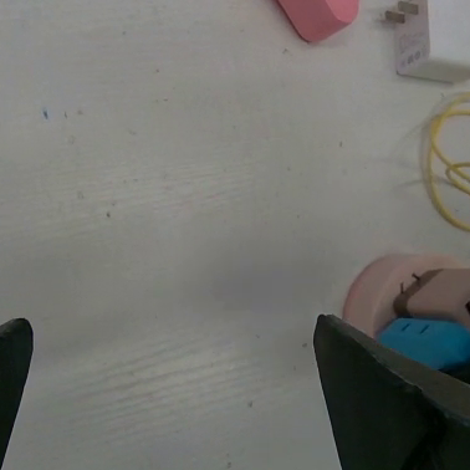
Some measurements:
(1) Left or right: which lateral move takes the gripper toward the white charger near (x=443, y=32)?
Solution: Right
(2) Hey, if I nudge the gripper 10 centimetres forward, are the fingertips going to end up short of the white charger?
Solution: Yes
